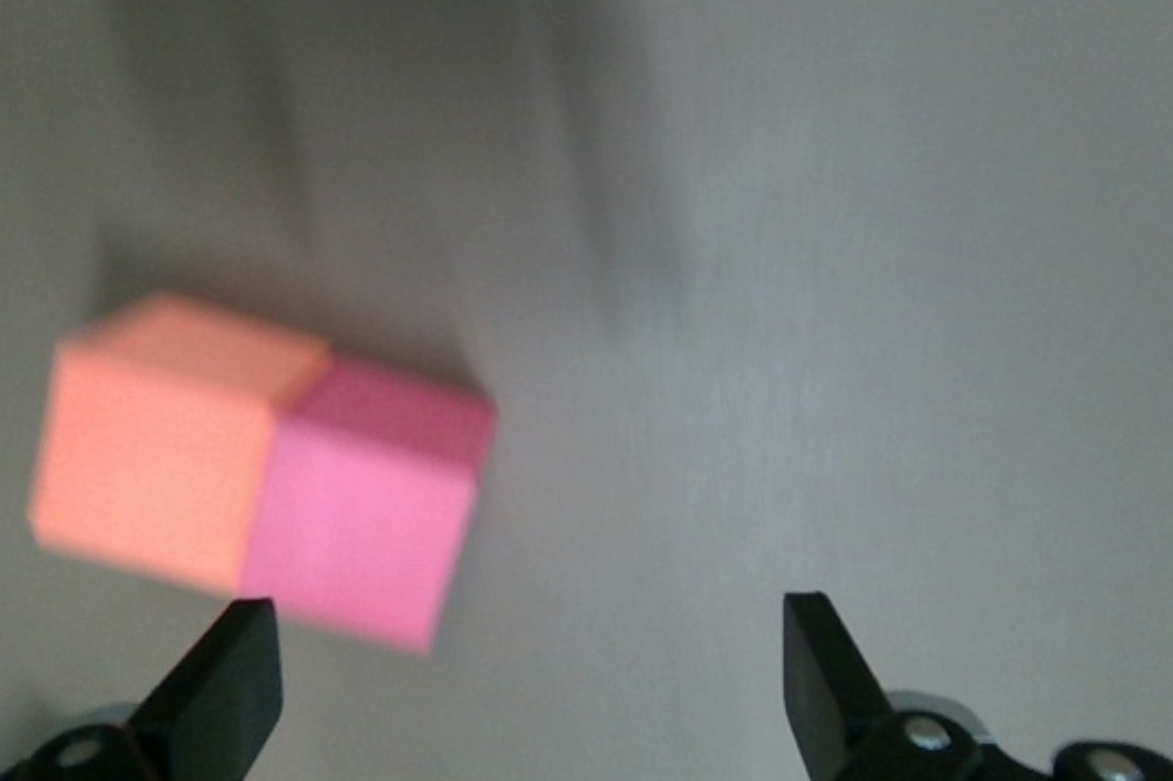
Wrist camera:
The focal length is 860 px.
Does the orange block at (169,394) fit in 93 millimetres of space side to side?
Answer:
yes
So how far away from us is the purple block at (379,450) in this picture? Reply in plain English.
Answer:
The photo places the purple block at (379,450) at a depth of 251 millimetres.
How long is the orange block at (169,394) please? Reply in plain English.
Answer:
A ruler laid along the orange block at (169,394) would read about 89 millimetres.
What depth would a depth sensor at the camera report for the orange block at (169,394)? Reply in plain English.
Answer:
Measured from the camera, the orange block at (169,394) is 243 millimetres away.
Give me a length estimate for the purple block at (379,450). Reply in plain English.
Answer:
The actual length of the purple block at (379,450) is close to 85 millimetres.
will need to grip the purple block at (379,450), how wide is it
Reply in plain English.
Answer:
For the purple block at (379,450), the width is 60 millimetres.
